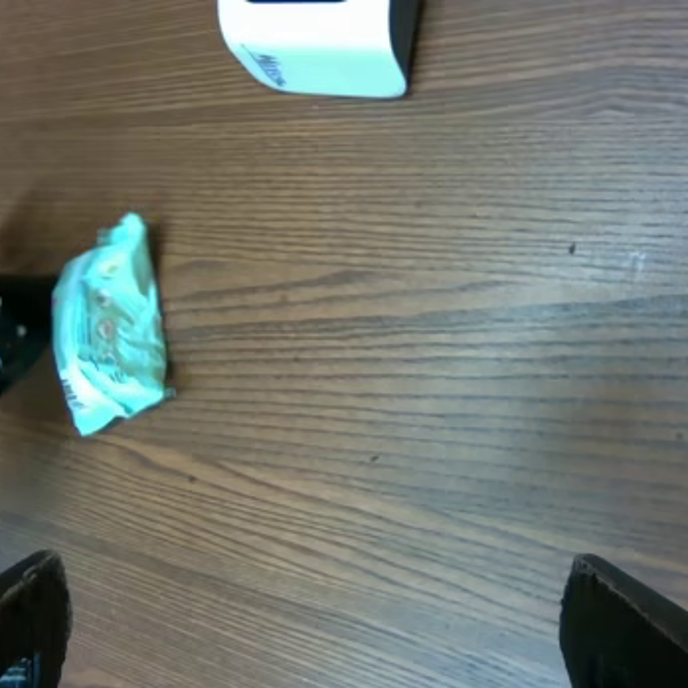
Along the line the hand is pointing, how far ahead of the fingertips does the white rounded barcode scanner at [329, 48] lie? 10.1 in in the pointing direction.
